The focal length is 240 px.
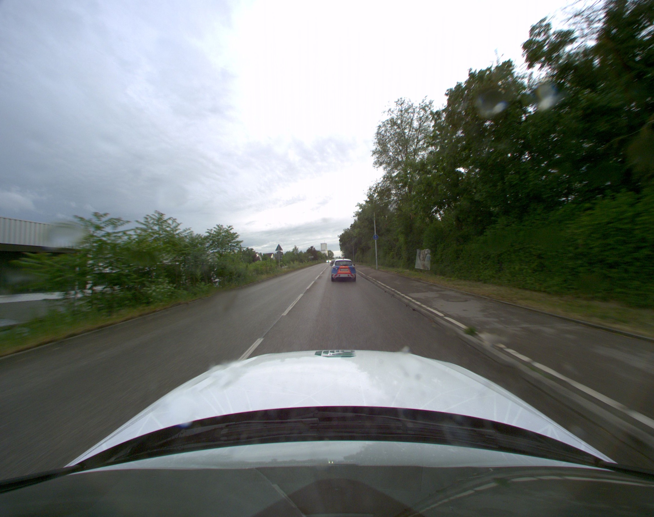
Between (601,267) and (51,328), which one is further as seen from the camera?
(601,267)

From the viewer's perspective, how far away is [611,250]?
18.9 ft

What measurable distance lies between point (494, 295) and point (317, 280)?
11.9m

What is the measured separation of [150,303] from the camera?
7891 millimetres

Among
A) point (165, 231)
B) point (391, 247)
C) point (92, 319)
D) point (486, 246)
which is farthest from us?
point (391, 247)

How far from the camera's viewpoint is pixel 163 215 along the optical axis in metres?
9.18

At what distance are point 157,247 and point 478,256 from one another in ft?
43.2

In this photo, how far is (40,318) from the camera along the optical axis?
5417 millimetres

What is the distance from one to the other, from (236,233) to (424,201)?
484 inches

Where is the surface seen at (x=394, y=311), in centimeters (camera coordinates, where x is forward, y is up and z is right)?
(701, -154, 180)

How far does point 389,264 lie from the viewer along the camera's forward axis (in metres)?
29.6

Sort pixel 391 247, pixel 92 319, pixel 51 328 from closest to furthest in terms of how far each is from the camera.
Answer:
pixel 51 328
pixel 92 319
pixel 391 247

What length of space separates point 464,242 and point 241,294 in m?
12.8

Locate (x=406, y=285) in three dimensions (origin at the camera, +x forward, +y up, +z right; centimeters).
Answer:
(1236, -141, 378)

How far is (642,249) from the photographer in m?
5.22

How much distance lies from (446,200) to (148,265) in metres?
13.9

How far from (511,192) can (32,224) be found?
80.4 ft

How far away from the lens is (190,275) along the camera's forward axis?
11.7m

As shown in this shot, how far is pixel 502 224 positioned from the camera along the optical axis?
382 inches

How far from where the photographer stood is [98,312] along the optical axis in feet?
21.4

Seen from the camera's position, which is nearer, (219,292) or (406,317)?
(406,317)

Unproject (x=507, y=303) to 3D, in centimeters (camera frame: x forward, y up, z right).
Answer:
(688, -128, 494)

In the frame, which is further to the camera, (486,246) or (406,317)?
(486,246)
